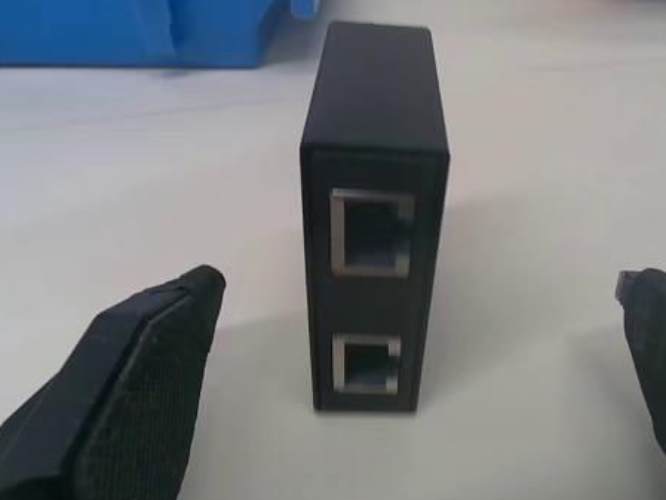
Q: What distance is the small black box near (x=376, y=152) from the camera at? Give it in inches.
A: 3.0 in.
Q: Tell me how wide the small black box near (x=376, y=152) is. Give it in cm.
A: 1.9 cm.
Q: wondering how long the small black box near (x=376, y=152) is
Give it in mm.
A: 72 mm.
